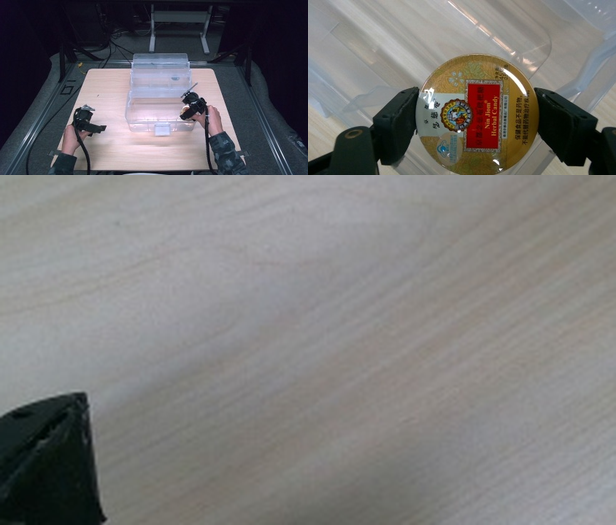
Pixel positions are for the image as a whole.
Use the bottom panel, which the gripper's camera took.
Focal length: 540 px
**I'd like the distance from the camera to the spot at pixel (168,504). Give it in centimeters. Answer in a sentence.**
The estimated depth of the spot at pixel (168,504) from the camera is 14.0 centimeters.

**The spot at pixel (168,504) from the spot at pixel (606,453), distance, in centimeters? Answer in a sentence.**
The spot at pixel (606,453) lies at a distance from the spot at pixel (168,504) of about 12.3 centimeters.

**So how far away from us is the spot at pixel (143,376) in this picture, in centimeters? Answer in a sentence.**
The camera is separated from the spot at pixel (143,376) by 14.9 centimeters.

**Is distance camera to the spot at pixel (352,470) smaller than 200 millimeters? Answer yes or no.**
Yes.

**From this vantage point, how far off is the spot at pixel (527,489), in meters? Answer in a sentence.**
Measured from the camera, the spot at pixel (527,489) is 0.147 meters away.

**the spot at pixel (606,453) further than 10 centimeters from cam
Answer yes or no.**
Yes.

